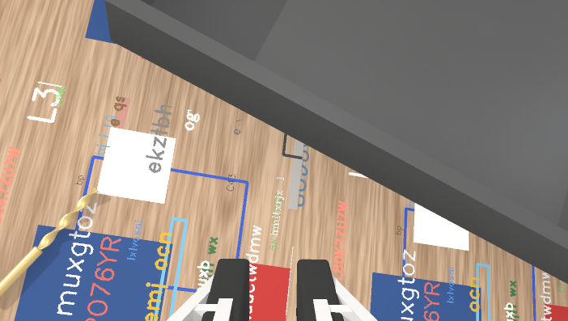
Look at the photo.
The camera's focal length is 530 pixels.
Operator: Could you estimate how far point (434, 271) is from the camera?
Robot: about 26cm
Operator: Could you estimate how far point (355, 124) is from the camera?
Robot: about 23cm
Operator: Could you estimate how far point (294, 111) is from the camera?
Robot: about 24cm
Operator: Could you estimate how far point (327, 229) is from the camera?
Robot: about 26cm
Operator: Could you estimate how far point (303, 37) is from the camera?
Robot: about 28cm
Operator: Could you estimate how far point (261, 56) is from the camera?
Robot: about 27cm
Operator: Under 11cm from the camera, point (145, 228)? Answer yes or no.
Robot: no
